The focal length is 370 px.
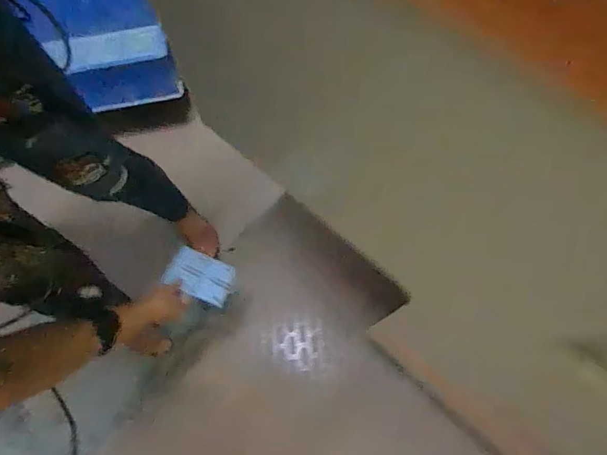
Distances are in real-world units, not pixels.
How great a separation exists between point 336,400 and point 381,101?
2.674ft

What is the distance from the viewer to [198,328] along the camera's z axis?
113.9cm

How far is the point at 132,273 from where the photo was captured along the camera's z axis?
117.7 cm

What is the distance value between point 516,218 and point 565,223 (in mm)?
57

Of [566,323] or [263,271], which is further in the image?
[263,271]

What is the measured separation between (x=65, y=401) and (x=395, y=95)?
1.18m

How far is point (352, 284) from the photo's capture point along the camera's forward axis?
1.13 meters

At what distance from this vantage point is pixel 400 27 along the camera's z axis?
1.360 feet

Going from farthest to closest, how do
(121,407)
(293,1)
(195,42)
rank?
(121,407) > (195,42) > (293,1)

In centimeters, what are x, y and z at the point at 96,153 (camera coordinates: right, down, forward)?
(-35.9, -12.8, 64.2)

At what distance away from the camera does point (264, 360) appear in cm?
106.7

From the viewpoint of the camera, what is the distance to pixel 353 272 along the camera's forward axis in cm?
113.8

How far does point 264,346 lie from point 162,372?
12.36 inches

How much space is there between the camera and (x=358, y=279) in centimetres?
112.8

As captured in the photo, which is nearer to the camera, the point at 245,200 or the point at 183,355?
the point at 183,355

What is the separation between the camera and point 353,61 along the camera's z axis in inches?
18.23

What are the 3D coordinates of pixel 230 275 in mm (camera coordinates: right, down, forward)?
(-160, 105, 808)

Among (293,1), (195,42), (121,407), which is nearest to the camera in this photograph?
(293,1)

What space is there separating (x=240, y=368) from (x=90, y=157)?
714 millimetres

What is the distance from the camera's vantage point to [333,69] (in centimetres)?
47.7

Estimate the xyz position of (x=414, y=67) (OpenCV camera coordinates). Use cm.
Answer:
(13.8, -20.0, 45.2)

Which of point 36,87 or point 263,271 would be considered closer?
point 36,87

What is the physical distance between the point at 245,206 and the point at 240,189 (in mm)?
59
